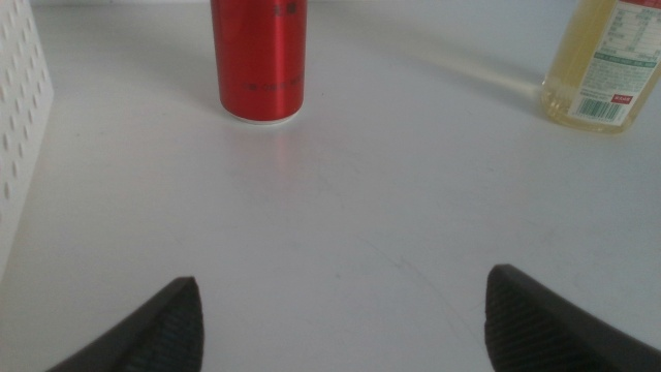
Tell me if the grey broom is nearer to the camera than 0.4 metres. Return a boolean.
no grey broom in view
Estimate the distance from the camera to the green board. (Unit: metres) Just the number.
no green board visible
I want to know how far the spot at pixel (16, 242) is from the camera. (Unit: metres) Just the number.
0.226
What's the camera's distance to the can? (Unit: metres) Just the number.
0.289
